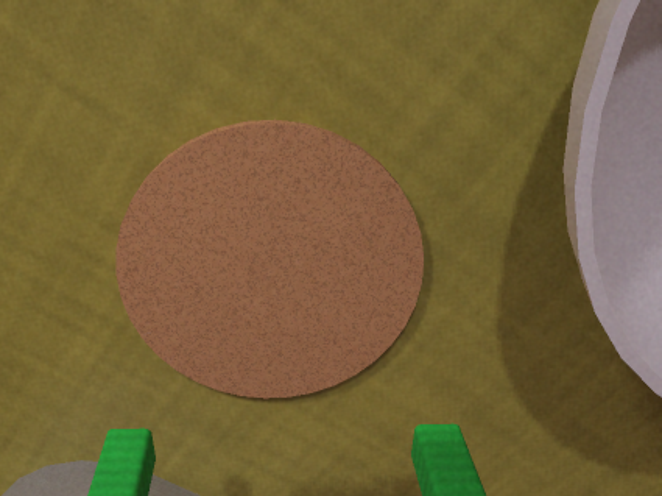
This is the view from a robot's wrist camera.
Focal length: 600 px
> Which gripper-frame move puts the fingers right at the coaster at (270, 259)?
You'd move 0.2 centimetres left, 0.6 centimetres up and 6.8 centimetres forward.
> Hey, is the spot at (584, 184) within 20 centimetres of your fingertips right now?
yes
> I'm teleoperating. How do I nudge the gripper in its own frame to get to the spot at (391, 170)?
The fingertips need to go 3.1 centimetres right, 3.1 centimetres up and 7.3 centimetres forward.
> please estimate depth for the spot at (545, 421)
The spot at (545, 421) sits about 21.2 centimetres away.
